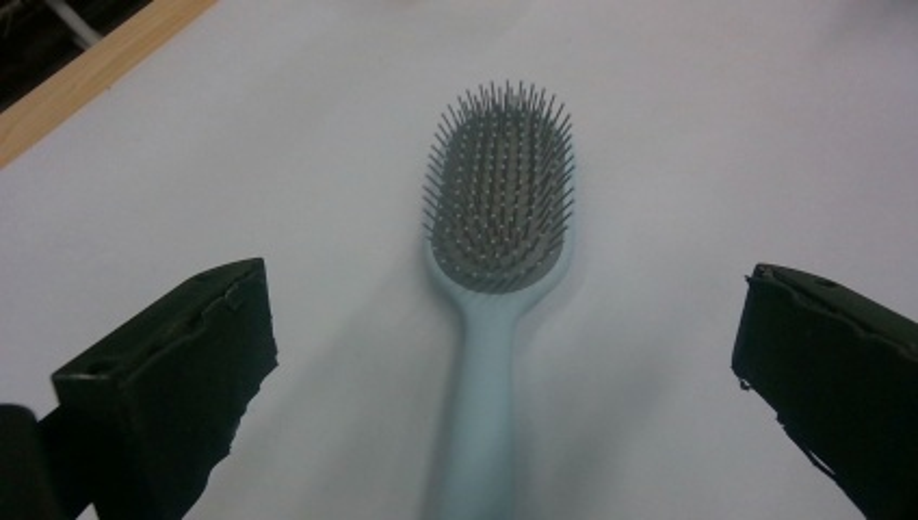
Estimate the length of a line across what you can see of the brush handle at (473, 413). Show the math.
Actual span ~ 2.4 cm
Edge pixels: (451, 411), (511, 417)
Apparent span = sqrt((511 - 451)**2 + (417 - 411)**2) = 60 px
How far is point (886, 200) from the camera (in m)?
0.222
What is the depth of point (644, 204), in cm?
23.8
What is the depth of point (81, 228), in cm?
28.4
